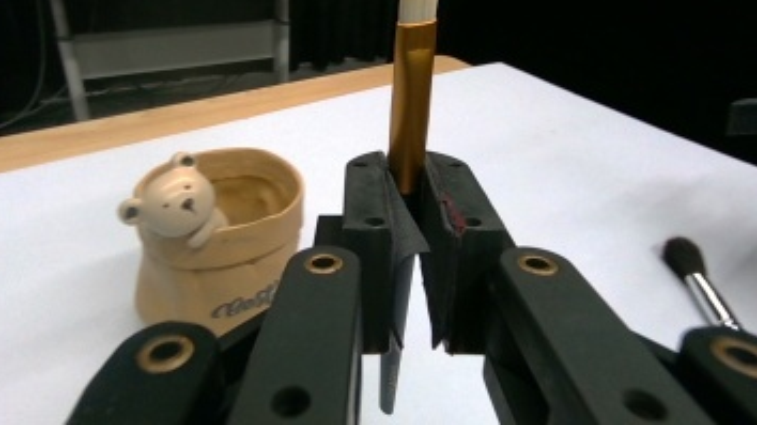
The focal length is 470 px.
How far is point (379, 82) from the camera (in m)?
0.603
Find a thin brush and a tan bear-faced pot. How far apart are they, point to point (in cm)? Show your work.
Thin brush: at (411, 92), depth ≈ 9.7 cm
Tan bear-faced pot: at (227, 233), depth ≈ 19.3 cm
Offset across the image ≈ 7.8 cm
Depth offset = 19.3 − 9.7 = 9.6 cm
Distance = √(offset across the image² + depth offset²) = √(7.8² + 9.6²) = 12.4 cm
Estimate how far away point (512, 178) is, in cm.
39.7
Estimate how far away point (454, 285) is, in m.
0.079
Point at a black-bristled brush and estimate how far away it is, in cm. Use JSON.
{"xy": [698, 276], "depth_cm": 29.6}
